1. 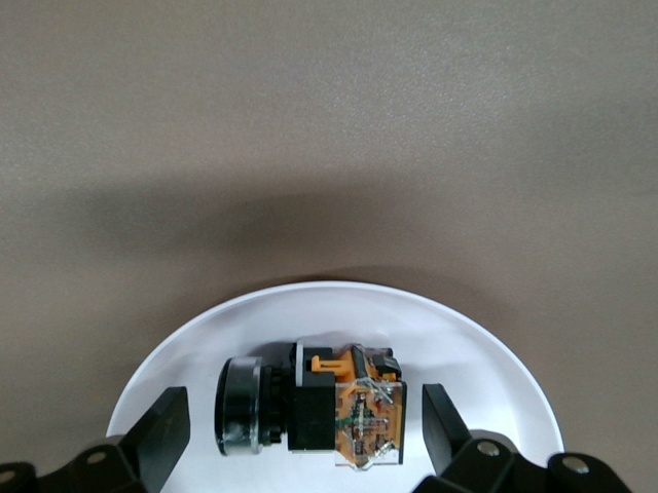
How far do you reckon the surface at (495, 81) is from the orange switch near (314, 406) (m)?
0.130 meters.
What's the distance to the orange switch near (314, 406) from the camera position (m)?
0.135 meters.
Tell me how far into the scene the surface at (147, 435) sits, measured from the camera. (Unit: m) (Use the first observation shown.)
0.117 meters.
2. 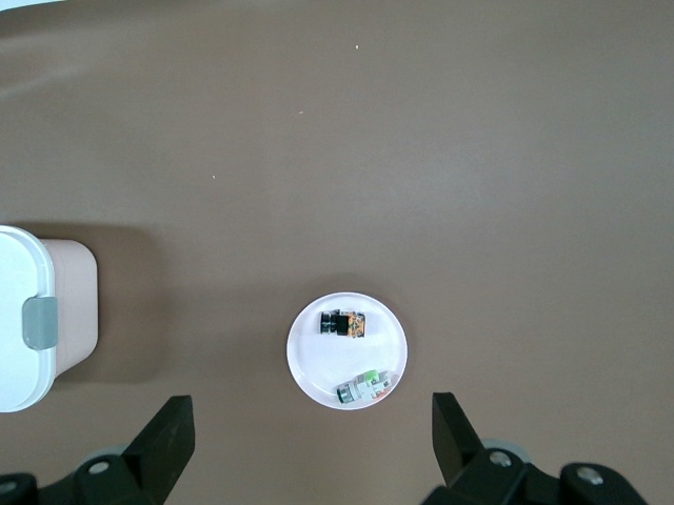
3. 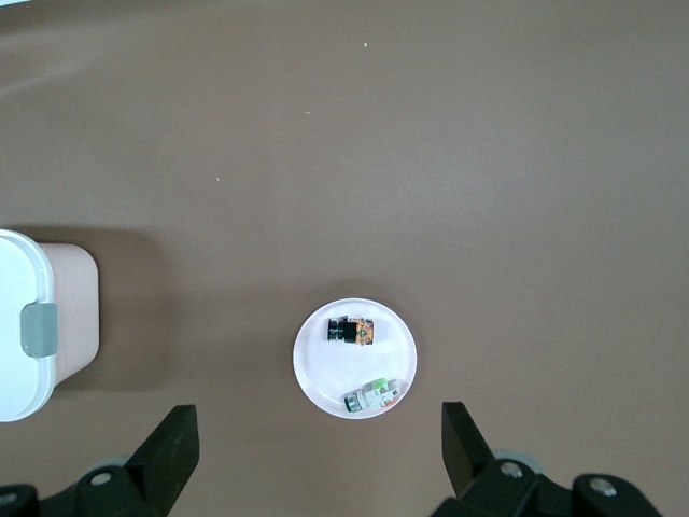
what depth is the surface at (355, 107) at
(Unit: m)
0.611 meters.
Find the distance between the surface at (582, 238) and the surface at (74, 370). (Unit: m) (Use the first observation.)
0.216 meters.
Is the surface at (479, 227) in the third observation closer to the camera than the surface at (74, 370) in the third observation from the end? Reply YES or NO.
NO.
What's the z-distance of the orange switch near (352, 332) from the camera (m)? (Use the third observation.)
0.603 meters.
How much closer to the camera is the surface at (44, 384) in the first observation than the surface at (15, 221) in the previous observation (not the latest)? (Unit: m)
0.482 meters.
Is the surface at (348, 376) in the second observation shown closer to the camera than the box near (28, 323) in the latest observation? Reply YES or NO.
NO.
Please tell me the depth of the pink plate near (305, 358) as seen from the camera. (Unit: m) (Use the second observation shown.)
0.640 meters.
